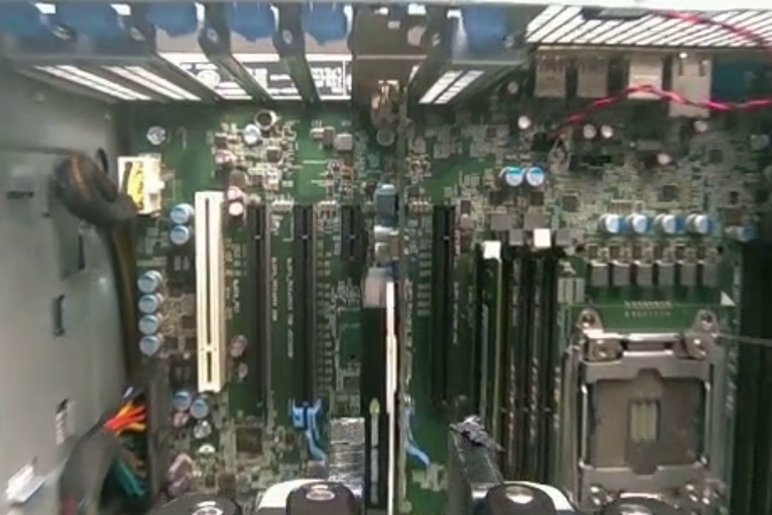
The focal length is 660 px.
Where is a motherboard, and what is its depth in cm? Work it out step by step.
Location: (515, 261)
Endpoints: (169, 377), (754, 312)
Apparent size = sqrt((754 - 169)^2 + (377 - 312)^2) = 589 px
True size ≈ 27.0 cm
Distance from the camera = focal length * true size / apparent size = 660 * 27.0 / 589 = 30.3 cm
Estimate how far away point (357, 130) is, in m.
0.293
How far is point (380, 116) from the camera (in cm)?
27.4
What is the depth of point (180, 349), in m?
0.296
